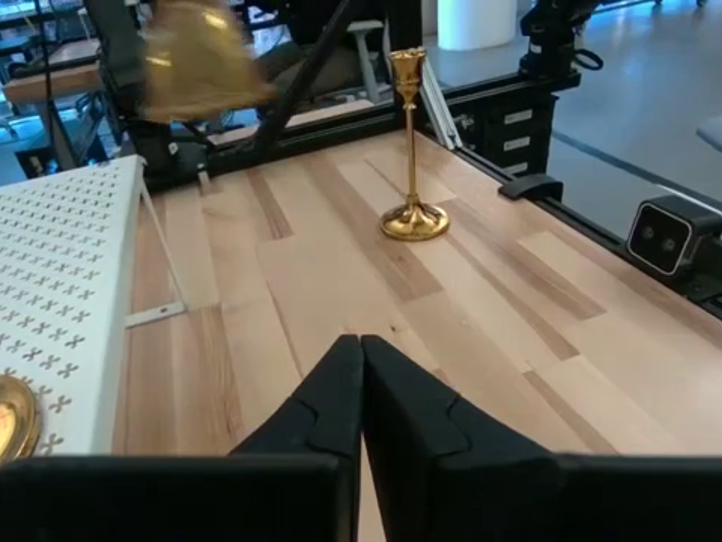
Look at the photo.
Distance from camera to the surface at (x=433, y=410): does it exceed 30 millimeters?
Yes
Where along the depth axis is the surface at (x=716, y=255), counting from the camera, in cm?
36.3 centimeters
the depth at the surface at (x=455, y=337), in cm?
37.5 centimeters
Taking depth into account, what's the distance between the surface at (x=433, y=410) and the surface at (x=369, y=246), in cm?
43.7 centimeters
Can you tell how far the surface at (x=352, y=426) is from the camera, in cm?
6.5 centimeters
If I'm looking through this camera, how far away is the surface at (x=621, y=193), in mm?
2451 millimeters
